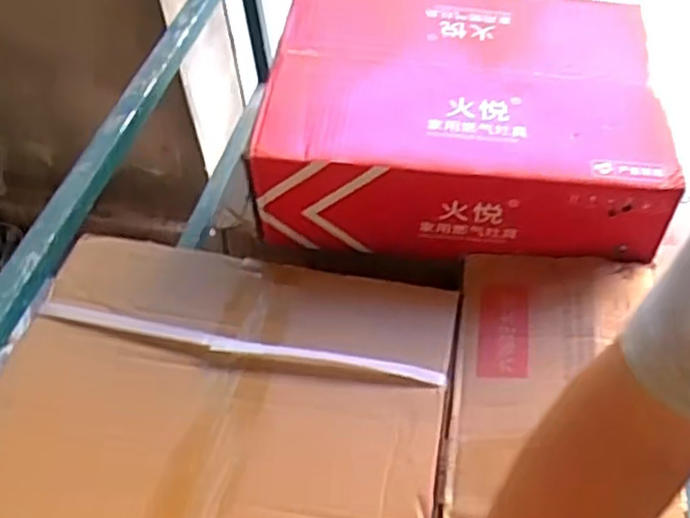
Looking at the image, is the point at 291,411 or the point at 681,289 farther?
the point at 291,411

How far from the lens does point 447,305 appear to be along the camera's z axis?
0.679 m

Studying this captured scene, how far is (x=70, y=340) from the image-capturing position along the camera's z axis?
2.209ft

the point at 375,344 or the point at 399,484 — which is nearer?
the point at 399,484

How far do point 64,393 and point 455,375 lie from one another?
0.329 metres

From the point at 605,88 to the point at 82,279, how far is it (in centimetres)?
55.3

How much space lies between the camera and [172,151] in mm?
1740

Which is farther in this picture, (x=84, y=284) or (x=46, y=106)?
(x=46, y=106)

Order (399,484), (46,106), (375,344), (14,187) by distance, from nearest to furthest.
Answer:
(399,484) < (375,344) < (46,106) < (14,187)

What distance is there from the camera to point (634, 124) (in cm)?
67.5

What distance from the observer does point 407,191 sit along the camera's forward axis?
2.210 ft

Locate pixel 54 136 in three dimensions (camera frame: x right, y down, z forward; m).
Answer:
(-0.701, -0.306, 1.887)

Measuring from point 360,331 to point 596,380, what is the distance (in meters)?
0.355

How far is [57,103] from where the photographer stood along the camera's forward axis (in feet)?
5.906

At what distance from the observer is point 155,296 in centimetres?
70.0

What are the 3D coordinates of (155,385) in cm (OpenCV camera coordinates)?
(-15.9, 10.7, 65.8)

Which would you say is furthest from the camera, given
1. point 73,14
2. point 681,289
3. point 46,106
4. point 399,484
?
point 46,106

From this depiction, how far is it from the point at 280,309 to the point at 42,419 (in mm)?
207

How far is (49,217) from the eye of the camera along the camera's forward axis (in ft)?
2.461

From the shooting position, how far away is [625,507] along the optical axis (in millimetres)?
314

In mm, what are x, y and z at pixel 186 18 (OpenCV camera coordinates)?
(-195, -304, 933)

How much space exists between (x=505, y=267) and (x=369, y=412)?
204 millimetres
